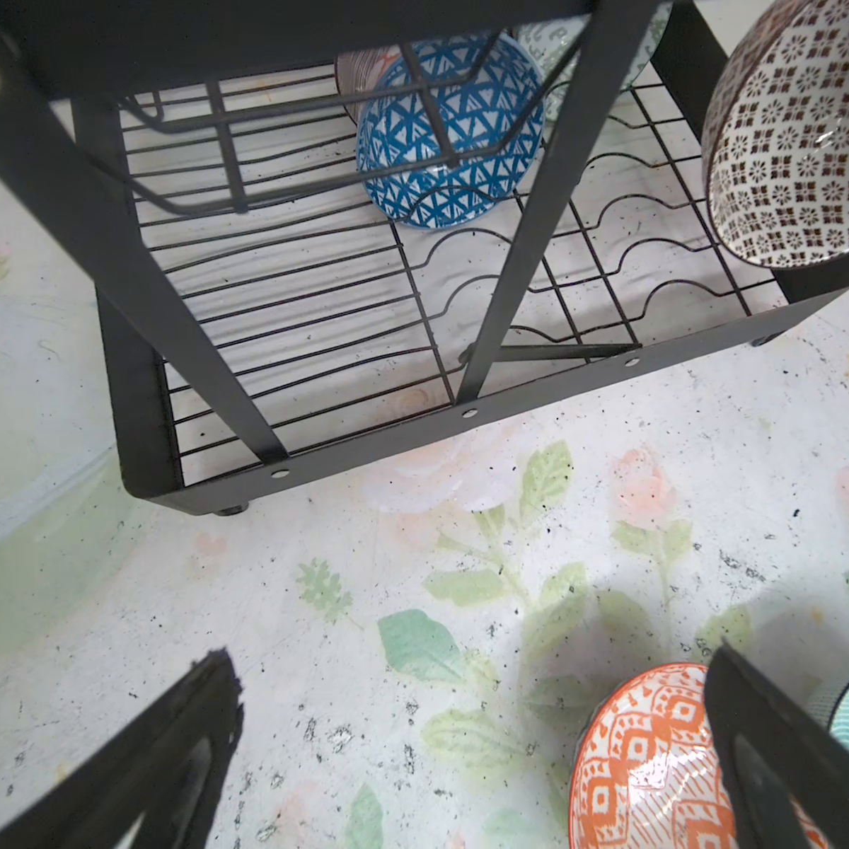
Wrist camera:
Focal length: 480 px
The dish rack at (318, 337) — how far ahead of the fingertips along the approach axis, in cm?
About 23 centimetres.
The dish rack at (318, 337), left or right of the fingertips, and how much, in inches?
Something like 4 inches left.
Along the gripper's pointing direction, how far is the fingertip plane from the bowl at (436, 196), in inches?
Around 12 inches forward.
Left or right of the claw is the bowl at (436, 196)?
Left for the bowl at (436, 196).
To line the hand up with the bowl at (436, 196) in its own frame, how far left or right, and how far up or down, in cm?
Move the gripper 2 centimetres left and 6 centimetres up.
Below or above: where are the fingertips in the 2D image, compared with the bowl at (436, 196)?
The fingertips appear below the bowl at (436, 196) in the 2D image.
